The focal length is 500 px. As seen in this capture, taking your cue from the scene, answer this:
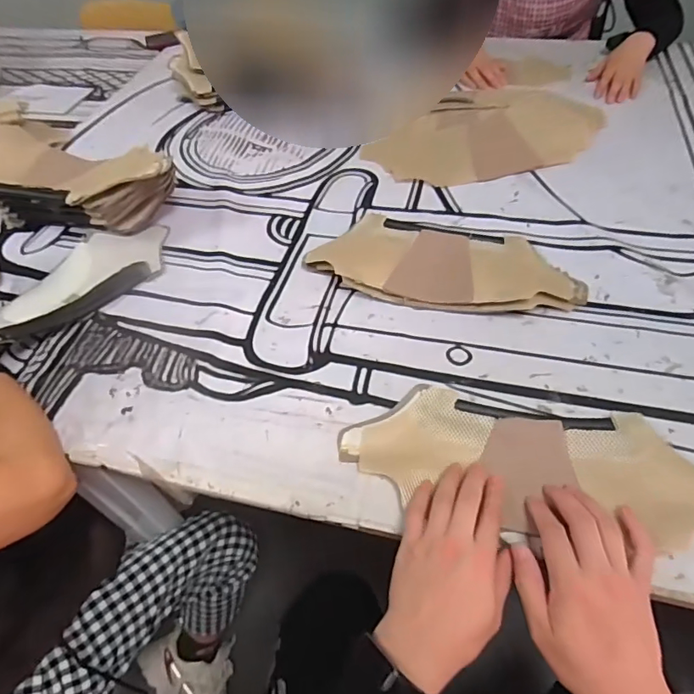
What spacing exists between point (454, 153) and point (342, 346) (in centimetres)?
40.0

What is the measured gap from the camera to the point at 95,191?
26.84 inches

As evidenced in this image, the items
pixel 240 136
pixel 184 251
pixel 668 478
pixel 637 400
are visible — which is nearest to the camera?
pixel 668 478

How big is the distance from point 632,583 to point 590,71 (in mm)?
911

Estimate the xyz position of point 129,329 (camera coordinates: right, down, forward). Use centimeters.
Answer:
(-28.4, -2.3, 64.8)

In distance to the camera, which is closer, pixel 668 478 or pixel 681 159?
pixel 668 478

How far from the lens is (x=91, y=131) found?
98.2 cm

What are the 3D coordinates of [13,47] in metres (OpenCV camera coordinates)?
(-0.879, -0.792, 1.311)

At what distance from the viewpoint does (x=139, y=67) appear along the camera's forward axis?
1153 mm

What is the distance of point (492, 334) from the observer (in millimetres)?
608

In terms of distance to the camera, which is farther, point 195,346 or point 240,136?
point 240,136

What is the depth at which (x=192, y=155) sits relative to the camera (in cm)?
88.5

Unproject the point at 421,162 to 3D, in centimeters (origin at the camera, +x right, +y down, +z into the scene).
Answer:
(12.1, -30.1, 81.1)

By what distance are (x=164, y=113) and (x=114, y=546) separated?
81.3cm

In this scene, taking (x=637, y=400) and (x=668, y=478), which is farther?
(x=637, y=400)

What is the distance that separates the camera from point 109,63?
46.24 inches

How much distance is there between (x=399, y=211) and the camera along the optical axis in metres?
0.76

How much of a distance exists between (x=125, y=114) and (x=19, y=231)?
36.0 centimetres

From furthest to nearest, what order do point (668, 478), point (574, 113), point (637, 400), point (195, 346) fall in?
point (574, 113) → point (195, 346) → point (637, 400) → point (668, 478)

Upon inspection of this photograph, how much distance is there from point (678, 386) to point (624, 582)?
9.82 inches

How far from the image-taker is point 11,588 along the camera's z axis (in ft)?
2.07

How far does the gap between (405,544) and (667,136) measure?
2.495 feet

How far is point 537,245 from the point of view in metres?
0.69
